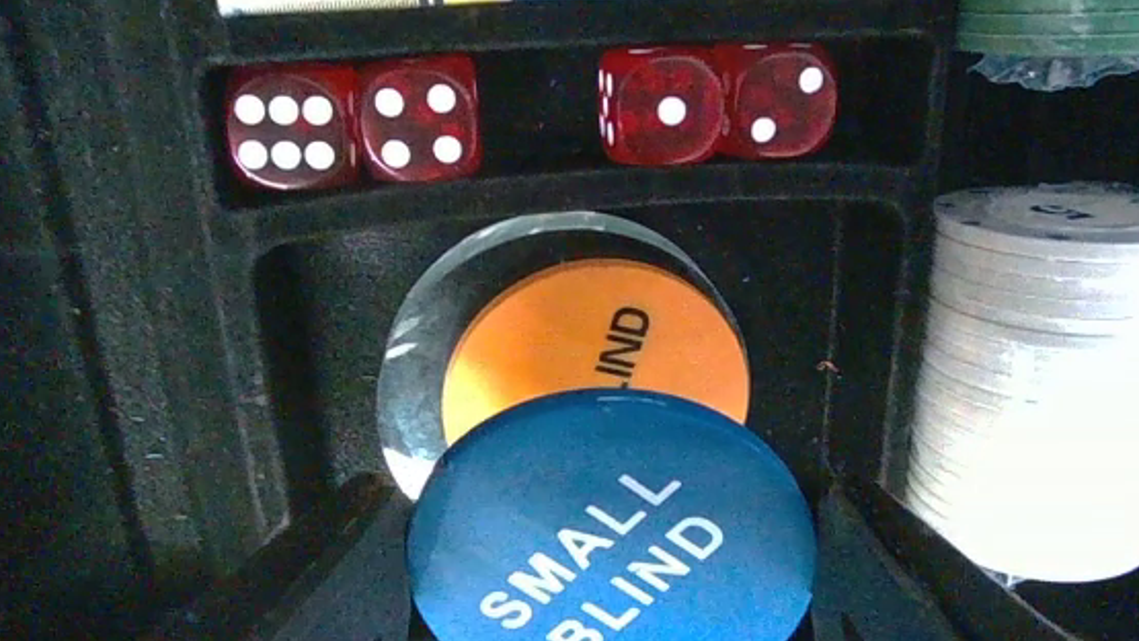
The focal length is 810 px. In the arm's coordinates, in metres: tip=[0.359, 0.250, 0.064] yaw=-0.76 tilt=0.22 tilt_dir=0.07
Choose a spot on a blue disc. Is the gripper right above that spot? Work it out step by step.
Blue disc: pixel (614, 549)
Spot straight below the gripper: (609, 514)
Error right in the picture: about -0.001 m
Error up in the picture: about -0.001 m
Picture right, in the arm's axes = (cos(yaw), sin(yaw)) = (cos(-0.76), sin(-0.76)) = (0.725, -0.689)
Picture up, in the arm's axes = (-sin(yaw), cos(yaw)) = (0.689, 0.725)
Move = error right * picture right + error up * picture up = -0.001 * (0.725, -0.689) + (-0.001) * (0.689, 0.725) = (-0.001, 0.000) m
Target = tip + move = (0.359, 0.250) + (-0.001, 0.000) = (0.358, 0.250) m
Distance to move = sqrt((-0.001)^2 + 0.000^2) = 0.001 m
Lined up (within 0.02 m)? 0.001 < 0.02, so yes
